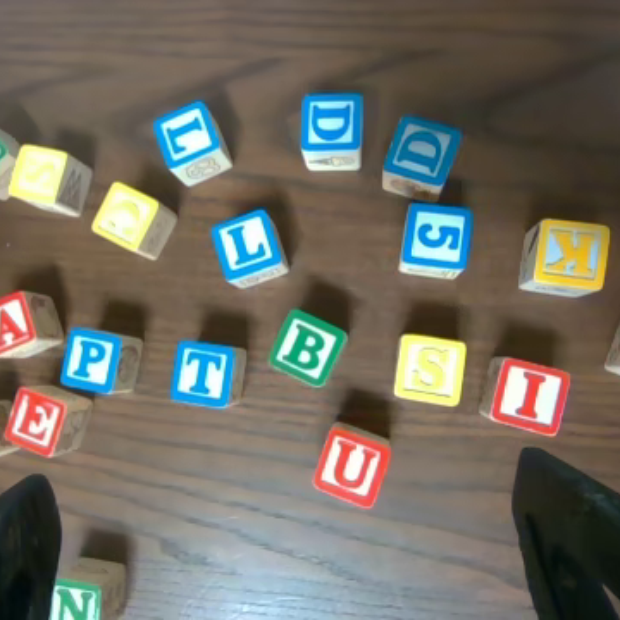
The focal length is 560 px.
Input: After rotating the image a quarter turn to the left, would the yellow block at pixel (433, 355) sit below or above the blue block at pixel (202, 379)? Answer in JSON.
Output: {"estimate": "above"}
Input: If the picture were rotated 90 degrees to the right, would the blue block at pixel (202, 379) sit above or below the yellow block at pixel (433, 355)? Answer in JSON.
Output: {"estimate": "above"}
